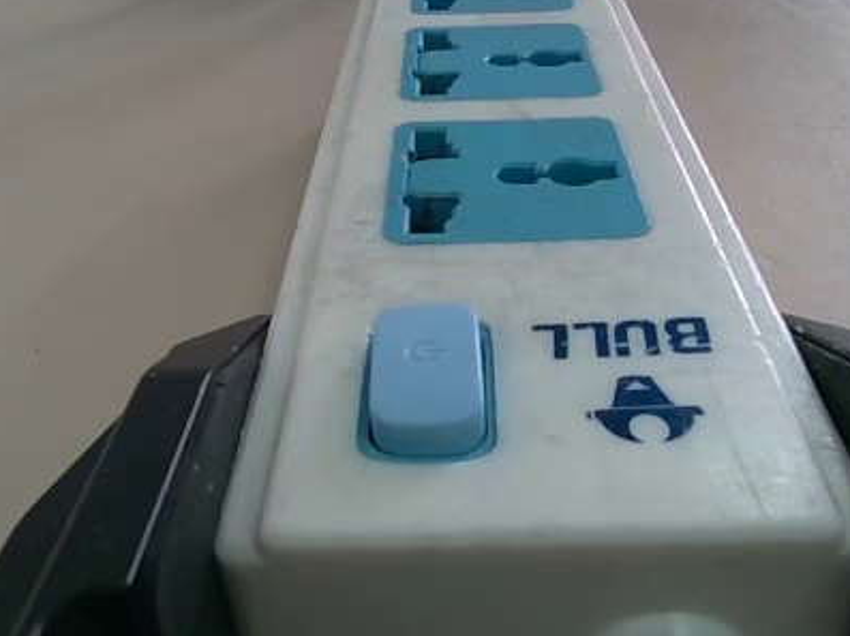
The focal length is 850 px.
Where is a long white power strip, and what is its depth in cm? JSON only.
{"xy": [547, 493], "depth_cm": 7.2}
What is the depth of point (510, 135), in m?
0.12
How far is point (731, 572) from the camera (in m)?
0.07
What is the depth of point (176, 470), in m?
0.07
